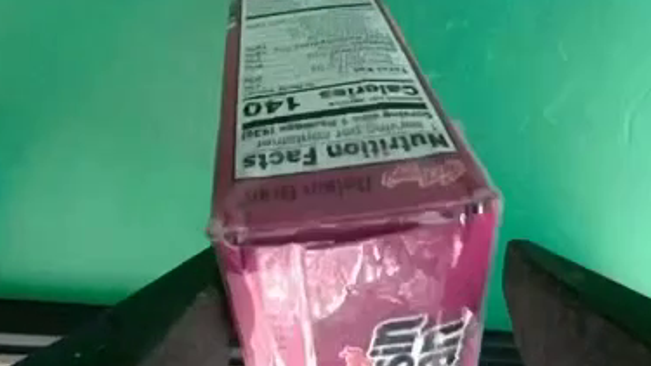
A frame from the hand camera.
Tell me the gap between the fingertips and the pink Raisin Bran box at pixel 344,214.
Something like 3.0 cm.
